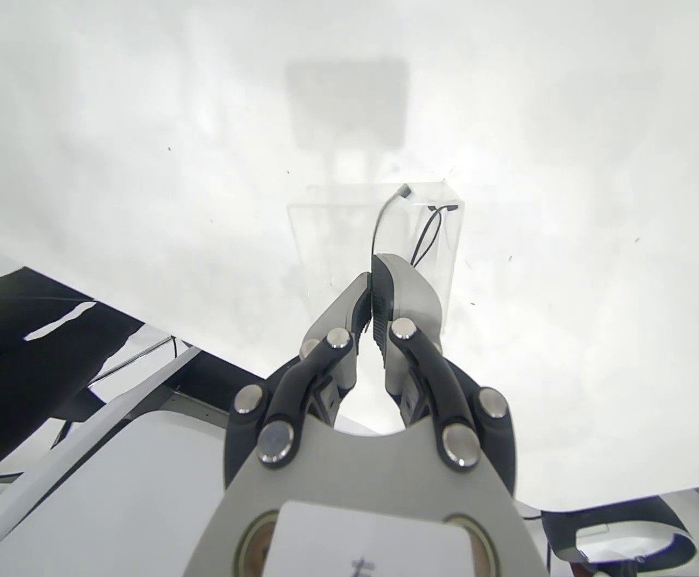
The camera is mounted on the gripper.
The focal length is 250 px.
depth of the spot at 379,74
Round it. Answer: 13 cm.
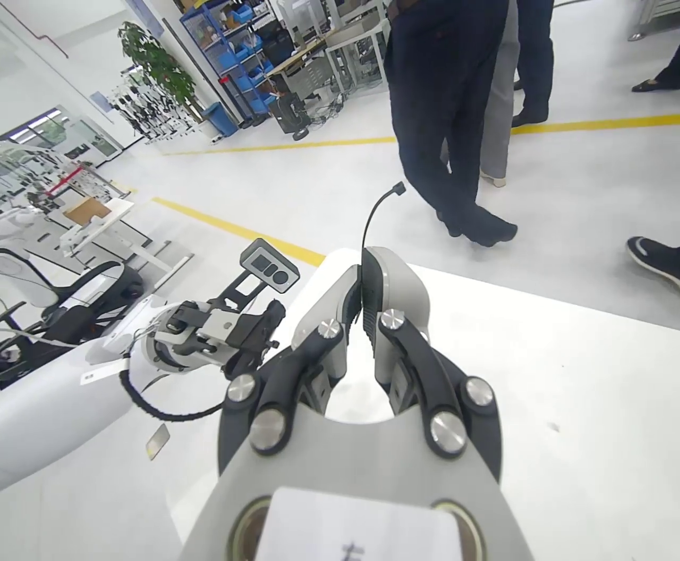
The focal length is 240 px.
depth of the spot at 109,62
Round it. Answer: 442 cm.
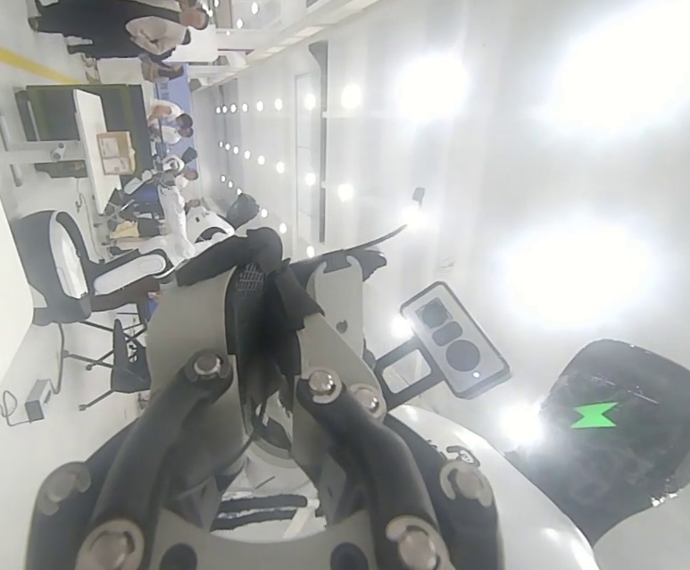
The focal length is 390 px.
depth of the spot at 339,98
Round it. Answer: 585 cm.
